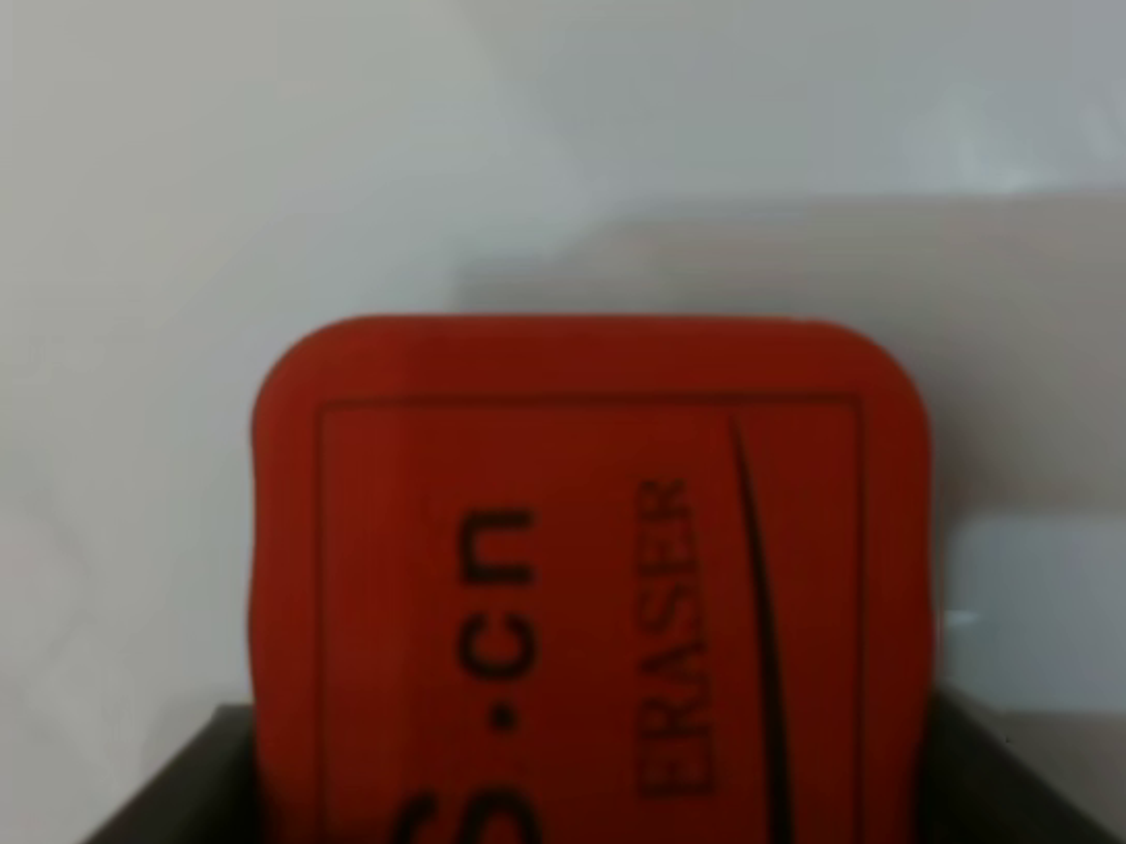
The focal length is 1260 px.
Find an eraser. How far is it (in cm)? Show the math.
Position in the image: (595, 613)
Opposite edges: (249, 628), (930, 628)
Size in pixels = 930 - 249 = 681 px
Real size: about 6.1 cm
Depth = focal length * real size / size in pixels = 1260 * 6.1 / 681 = 11.3 cm
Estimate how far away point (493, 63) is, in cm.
13.0
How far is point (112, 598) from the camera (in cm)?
15.1
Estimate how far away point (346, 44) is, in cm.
13.3
